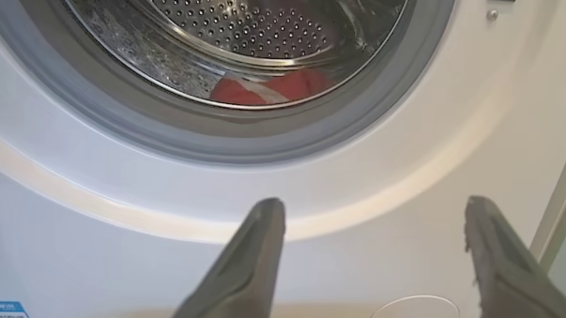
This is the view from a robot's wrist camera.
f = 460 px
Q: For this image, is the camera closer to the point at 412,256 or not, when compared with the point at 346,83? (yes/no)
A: No
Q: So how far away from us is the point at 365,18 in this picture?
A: 34.0 centimetres
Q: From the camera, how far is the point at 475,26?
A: 33.4 centimetres
